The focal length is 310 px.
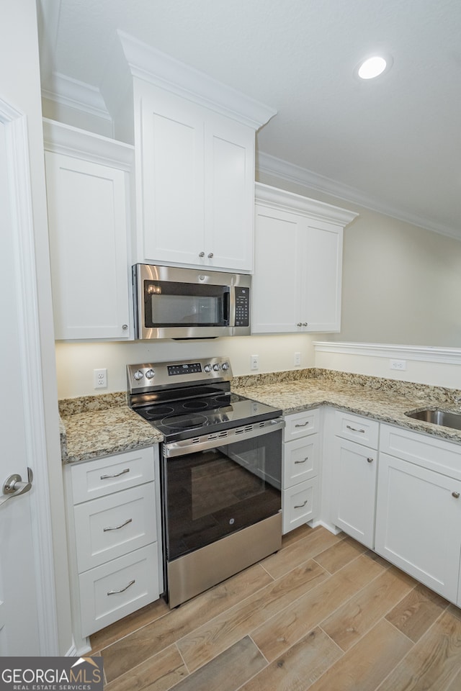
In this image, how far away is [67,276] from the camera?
148 cm

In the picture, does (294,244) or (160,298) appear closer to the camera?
(160,298)

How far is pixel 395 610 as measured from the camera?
5.16 ft

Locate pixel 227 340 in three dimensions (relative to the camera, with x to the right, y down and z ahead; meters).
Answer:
(-0.02, -0.04, 2.32)

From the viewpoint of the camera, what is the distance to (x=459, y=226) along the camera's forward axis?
13.7 ft

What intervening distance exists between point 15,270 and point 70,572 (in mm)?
1263

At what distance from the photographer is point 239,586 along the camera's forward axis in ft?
5.61

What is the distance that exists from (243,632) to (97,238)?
2.05 metres

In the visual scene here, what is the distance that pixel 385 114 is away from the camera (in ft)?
6.02

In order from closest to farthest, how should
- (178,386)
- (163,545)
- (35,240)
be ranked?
1. (35,240)
2. (163,545)
3. (178,386)

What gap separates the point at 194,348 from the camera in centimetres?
218

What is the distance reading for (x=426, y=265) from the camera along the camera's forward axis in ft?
13.1

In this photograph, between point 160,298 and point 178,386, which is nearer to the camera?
point 160,298

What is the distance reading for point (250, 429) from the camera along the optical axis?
170cm

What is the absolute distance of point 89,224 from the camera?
152cm

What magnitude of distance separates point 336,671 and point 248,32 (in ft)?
9.07

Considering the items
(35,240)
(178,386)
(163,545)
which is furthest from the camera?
(178,386)

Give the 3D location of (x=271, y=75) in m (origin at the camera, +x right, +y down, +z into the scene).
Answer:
(0.21, -1.37, 1.55)

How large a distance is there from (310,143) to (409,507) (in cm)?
243

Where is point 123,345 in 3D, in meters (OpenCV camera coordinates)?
(-0.67, 0.00, 1.90)

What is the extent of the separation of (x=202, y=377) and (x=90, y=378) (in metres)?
0.72

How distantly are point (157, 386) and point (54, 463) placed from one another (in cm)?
83

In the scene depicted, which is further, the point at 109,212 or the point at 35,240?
the point at 109,212
